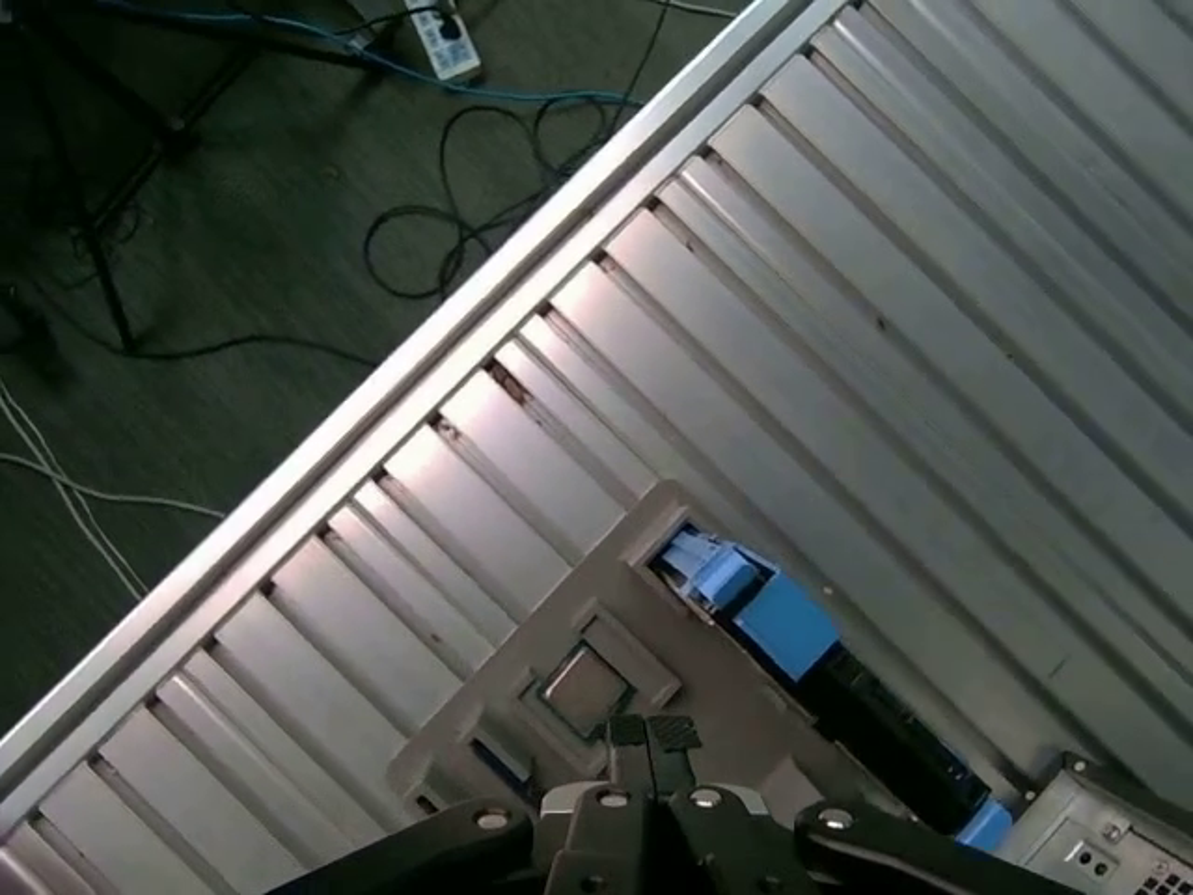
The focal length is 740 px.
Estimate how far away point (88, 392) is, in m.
1.157
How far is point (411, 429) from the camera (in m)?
0.376
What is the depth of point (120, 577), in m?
1.158
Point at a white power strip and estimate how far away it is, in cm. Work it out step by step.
Pixel: (453, 56)
Opposite edges: (428, 53), (469, 35)
Size in the image = √((469 − 428)² + (53 − 35)²) = 45 px
True size ≈ 7.3 cm
Distance = focal length × true size / size in the image = 740 × 7.3 / 45 = 120.0 cm
